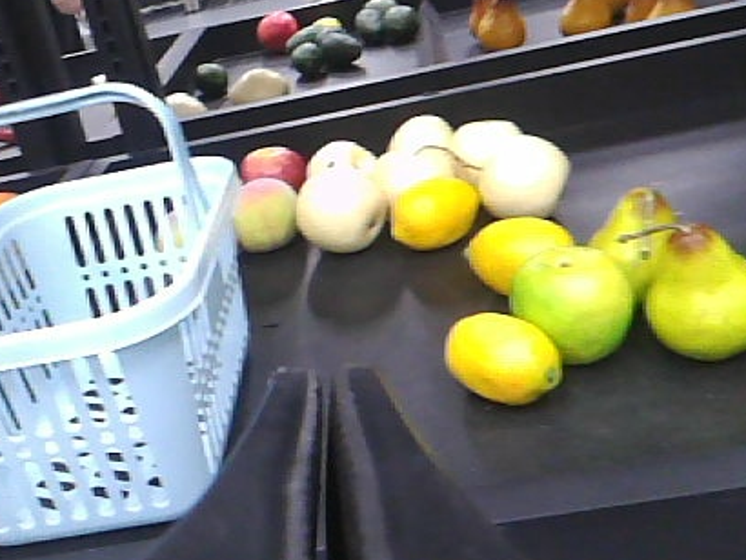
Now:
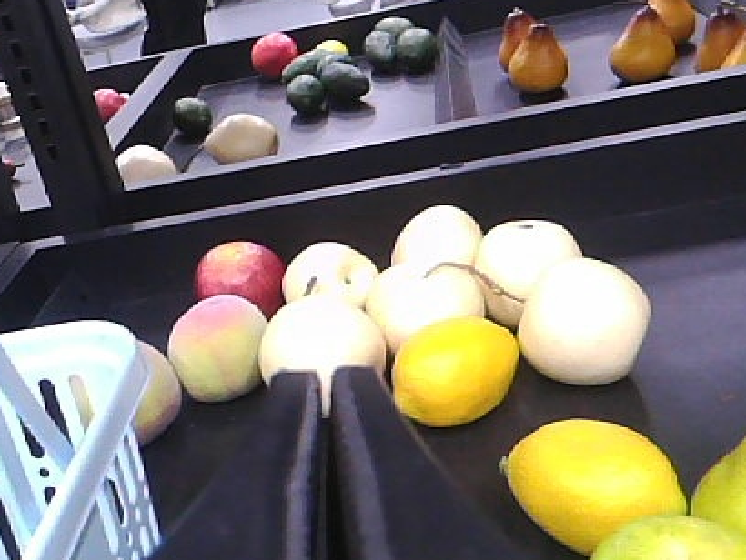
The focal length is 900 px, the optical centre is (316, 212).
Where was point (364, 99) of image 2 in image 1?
[357, 63]
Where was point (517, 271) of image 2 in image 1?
[479, 151]
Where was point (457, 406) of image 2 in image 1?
[437, 231]
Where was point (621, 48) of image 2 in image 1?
[567, 14]
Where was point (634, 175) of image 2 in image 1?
[569, 96]
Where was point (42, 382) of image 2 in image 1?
[165, 199]
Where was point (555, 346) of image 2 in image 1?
[503, 192]
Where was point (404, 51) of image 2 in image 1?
[390, 24]
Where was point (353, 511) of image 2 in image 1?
on the gripper
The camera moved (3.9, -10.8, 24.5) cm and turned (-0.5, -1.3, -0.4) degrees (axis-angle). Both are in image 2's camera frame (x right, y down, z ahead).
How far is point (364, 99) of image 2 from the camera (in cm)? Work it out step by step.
In image 1: (357, 63)
Lens distortion: small
Without the rotation = (357, 63) rotated by (0.5, 1.3, 0.4) degrees = (379, 55)
Disparity in y = 55 - 99 = -44 px
Pixels from centre = 55 - 212 = -157 px
Depth = (focal length * move down - pixels from centre * move ahead) / disparity = (900 * (-10.8) - (-157) * 24.5) / (-44) = (-9720 - (-3846.5)) / (-44) = -5873.5 / (-44) = 133.5 cm
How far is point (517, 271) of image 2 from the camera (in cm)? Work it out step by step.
In image 1: (479, 151)
Lens distortion: small
Without the rotation = (479, 151) rotated by (0.5, 1.3, 0.4) degrees = (501, 144)
Disparity in y = 144 - 271 = -127 px
Pixels from centre = 144 - 212 = -68 px
Depth = (focal length * move down - pixels from centre * move ahead) / disparity = (900 * (-10.8) - (-68) * 24.5) / (-127) = (-9720 - (-1666)) / (-127) = -8054 / (-127) = 63.4 cm
